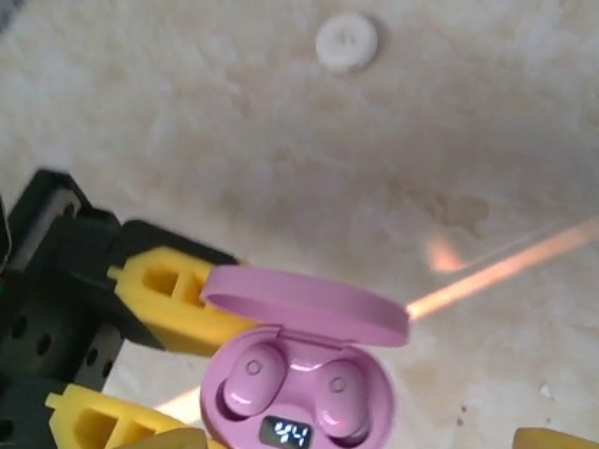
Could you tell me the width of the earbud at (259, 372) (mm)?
14 mm

